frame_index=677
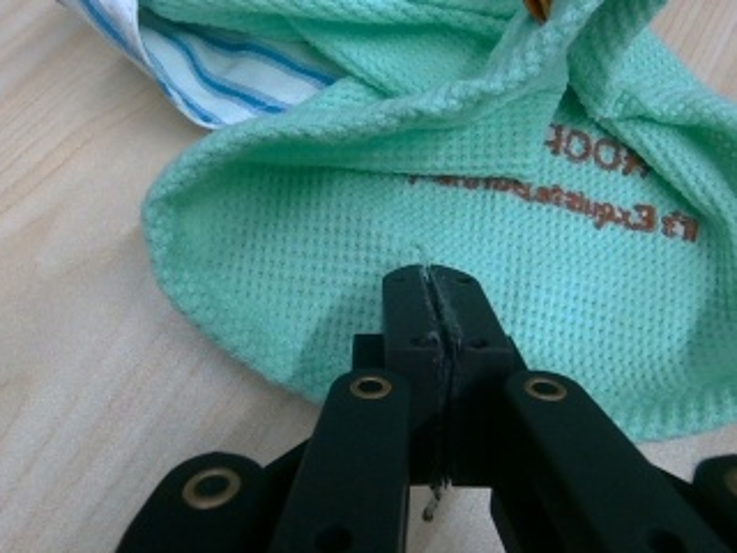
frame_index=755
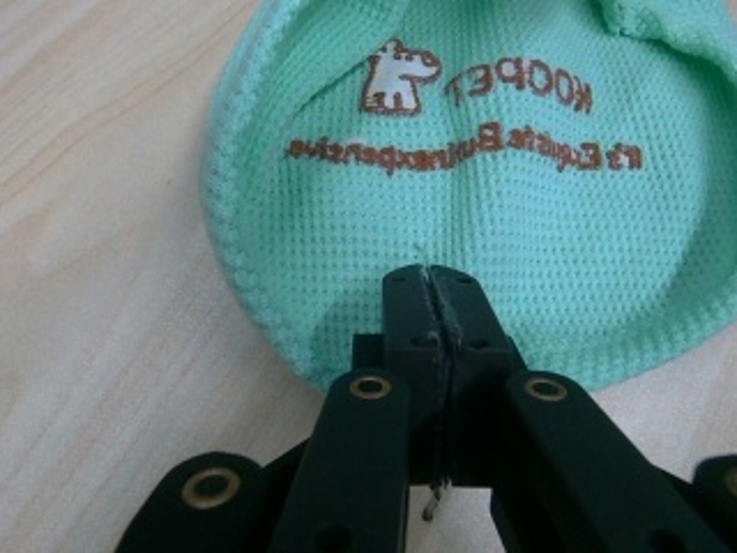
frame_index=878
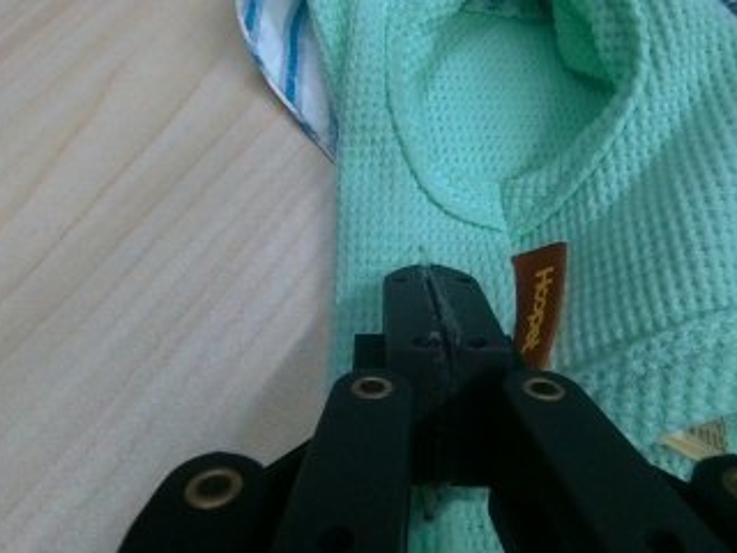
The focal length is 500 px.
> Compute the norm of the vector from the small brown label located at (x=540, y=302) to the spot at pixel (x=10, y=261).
about 12.0 centimetres
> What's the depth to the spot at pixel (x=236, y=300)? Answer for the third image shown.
about 11.7 centimetres
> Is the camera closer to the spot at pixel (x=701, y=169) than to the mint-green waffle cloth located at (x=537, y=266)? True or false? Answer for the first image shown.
false
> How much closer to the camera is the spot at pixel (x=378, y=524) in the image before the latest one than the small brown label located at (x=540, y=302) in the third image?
5.4 centimetres
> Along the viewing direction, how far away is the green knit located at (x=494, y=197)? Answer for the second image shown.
about 10.0 centimetres
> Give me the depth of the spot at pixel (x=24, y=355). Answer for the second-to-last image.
about 10.7 centimetres
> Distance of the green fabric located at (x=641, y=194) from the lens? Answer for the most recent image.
about 10.7 centimetres
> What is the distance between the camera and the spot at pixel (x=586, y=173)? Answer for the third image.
about 11.5 centimetres
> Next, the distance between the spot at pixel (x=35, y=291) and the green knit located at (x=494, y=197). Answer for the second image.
about 10.1 centimetres
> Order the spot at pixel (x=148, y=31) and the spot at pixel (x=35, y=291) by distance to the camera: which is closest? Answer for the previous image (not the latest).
the spot at pixel (x=35, y=291)
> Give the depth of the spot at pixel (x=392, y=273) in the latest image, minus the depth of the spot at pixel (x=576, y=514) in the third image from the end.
4.5 centimetres
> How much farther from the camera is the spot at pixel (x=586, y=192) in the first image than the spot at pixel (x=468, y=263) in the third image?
2.3 centimetres
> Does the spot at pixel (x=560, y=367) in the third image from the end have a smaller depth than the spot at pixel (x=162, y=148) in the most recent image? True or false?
true
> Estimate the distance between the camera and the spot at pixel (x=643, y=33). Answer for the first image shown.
about 13.9 centimetres
